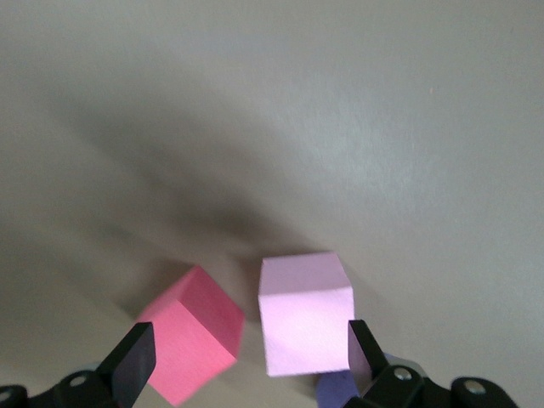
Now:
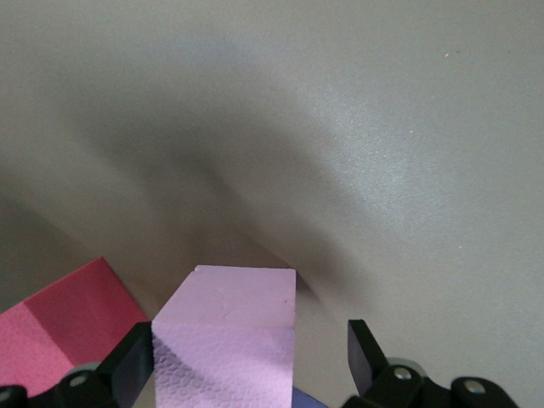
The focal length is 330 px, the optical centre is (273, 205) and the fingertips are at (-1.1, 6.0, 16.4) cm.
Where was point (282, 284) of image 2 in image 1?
[331, 262]
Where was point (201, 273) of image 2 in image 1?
[270, 263]
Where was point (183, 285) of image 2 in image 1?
[262, 273]
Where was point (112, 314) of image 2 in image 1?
[217, 303]
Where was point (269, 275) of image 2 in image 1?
[318, 258]
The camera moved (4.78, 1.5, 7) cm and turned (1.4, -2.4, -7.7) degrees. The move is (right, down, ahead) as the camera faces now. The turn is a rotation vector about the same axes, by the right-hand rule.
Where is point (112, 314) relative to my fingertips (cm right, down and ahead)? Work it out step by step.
Same point in image 1: (217, 303)
Lens distortion: small
Without the rotation = (217, 303) rotated by (-1.4, 2.4, 7.7) degrees = (218, 304)
Disparity in x = 218 - 112 = 106 px
Pixels from centre = 218 - 273 = -55 px
Depth = (focal length × move right - pixels from centre × move ahead) / disparity = (330 × 4.78 - (-55) × 7) / 106 = (1577.4 - (-385)) / 106 = 1962.4 / 106 = 18.5 cm
Right of the camera = (x - centre x) × depth / focal length = (112 - 273) × 18.5 / 330 = -9.0 cm
Down from the camera = (y - centre y) × depth / focal length = (314 - 205) × 18.5 / 330 = 6.1 cm
From the fingertips = (right, down, depth) - fingertips = (-9.0, 6.1, 18.5) - (-1.1, 6.0, 16.4) = (-7.9, 0.1, 2.1) cm
Would the fingertips close on that exact spot? no
